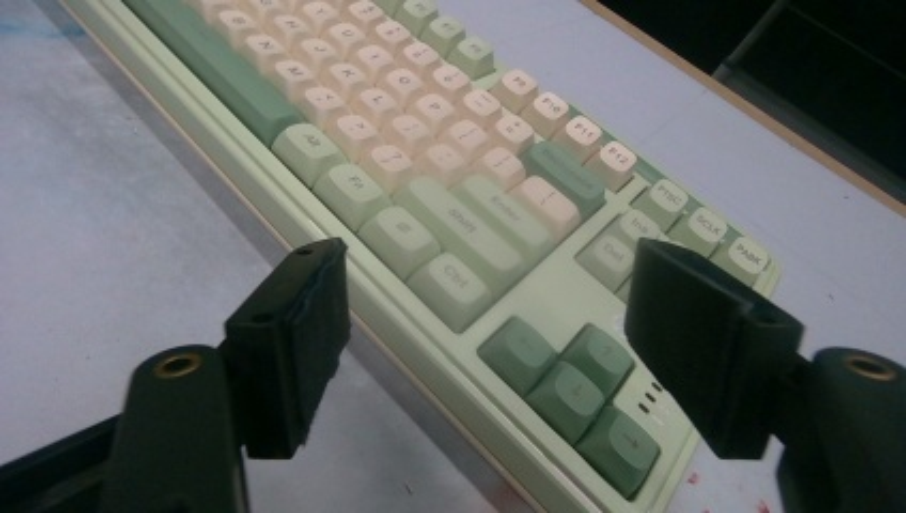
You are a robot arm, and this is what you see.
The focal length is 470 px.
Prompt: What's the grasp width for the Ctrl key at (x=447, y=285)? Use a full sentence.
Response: Measured across, the Ctrl key at (x=447, y=285) comes to 0.021 m.

